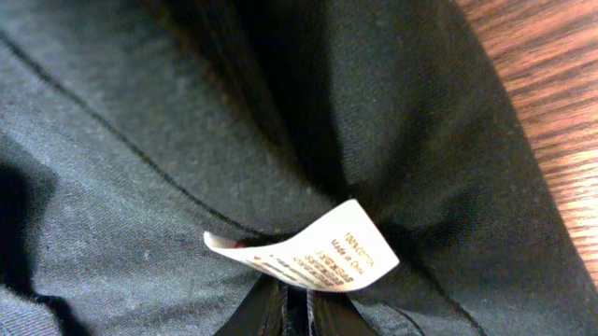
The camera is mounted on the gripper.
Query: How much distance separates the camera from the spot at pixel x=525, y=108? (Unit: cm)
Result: about 6.9 cm
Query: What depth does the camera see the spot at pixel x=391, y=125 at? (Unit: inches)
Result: about 2.9 in
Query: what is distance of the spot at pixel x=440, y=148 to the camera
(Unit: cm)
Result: about 7.6 cm
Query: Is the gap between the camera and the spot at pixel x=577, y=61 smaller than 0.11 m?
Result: yes
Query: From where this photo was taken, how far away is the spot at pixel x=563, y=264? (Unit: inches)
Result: about 3.2 in
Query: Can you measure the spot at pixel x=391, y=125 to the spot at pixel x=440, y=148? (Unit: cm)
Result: about 1.4 cm
